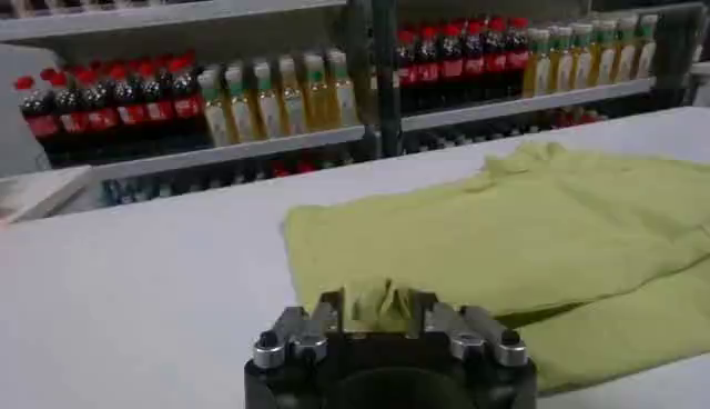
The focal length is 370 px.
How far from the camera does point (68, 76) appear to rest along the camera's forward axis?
0.941 meters

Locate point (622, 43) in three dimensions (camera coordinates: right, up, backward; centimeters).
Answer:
(83.4, 51.5, -113.3)

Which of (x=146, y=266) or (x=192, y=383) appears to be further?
(x=146, y=266)

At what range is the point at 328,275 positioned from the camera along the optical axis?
0.328 meters

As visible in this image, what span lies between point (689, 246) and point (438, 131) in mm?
1054

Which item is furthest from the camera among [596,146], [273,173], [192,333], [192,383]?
[273,173]

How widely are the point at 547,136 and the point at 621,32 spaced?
2.731 feet

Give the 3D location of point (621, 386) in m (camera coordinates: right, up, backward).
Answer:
(0.152, -0.101, -0.208)

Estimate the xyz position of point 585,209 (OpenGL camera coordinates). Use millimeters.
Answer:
(241, 0, -382)

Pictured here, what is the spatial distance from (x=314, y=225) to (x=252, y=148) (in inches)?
27.04

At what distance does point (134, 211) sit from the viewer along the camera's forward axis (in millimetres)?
498

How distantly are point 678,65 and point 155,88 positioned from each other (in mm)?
1529

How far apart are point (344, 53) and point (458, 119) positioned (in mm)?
389

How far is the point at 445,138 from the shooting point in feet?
4.255

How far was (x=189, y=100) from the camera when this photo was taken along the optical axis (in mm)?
968

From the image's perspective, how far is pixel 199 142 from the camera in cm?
101.8

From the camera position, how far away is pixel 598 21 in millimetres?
1127

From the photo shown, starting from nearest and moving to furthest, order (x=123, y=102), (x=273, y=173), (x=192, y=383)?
(x=192, y=383) → (x=123, y=102) → (x=273, y=173)

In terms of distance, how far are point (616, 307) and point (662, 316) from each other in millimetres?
27

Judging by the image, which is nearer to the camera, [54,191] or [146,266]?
[146,266]

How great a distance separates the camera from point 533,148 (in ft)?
1.688

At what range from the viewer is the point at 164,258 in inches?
15.06

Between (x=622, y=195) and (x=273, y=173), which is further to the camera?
(x=273, y=173)
